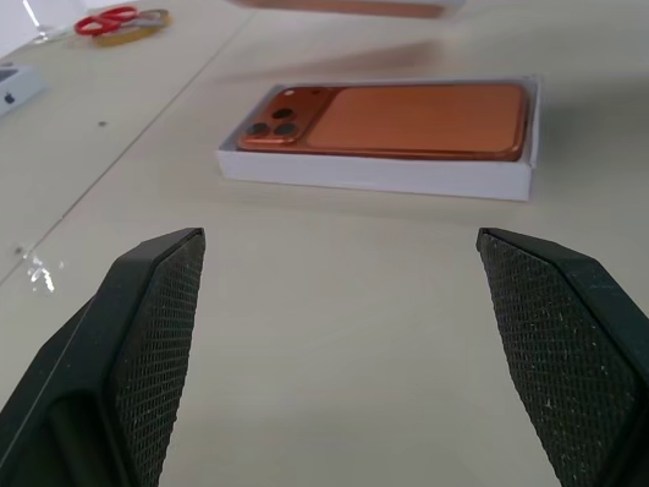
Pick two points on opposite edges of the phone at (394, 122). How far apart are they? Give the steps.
True size ≈ 15.6 cm
Endpoints: (251, 122), (526, 122)
Size in the image = 526 - 251 = 275 px
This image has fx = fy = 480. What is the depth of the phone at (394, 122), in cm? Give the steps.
Depth = focal length × true size / size in the image = 480 × 15.6 / 275 = 27.2 cm
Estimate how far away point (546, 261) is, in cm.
7.8
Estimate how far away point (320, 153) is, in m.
0.262
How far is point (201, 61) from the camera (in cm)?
48.3
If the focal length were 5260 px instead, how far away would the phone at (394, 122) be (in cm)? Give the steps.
Depth = focal length × true size / size in the image = 5260 × 15.6 / 275 = 298.4 cm
